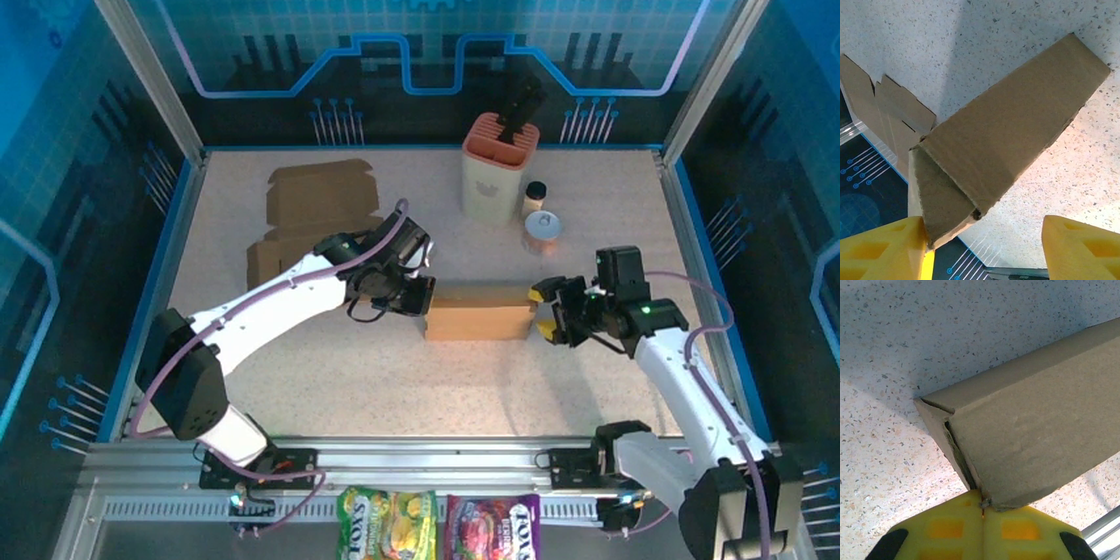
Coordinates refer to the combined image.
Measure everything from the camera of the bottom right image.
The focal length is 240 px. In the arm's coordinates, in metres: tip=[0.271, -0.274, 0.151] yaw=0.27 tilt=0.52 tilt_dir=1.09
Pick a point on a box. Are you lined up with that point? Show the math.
Box: pixel (1060, 429)
Where the gripper would land: (930, 439)
Offset right in the picture ≈ 0.024 m
Offset up in the picture ≈ 0.031 m
Picture right, in the arm's axes = (cos(yaw), sin(yaw)) = (cos(0.27), sin(0.27)) = (0.964, 0.267)
Picture up, in the arm's axes = (-sin(yaw), cos(yaw)) = (-0.267, 0.964)
Move = offset right × picture right + offset up × picture up = 0.024 × (0.964, 0.267) + 0.031 × (-0.267, 0.964) = (0.015, 0.036) m
New position = tip + move = (0.271, -0.274) + (0.015, 0.036) = (0.286, -0.238) m
Length of the move = √(0.015² + 0.036²) = 0.039 m
Lined up (within 0.02 m)? 0.039 ≥ 0.02, so no
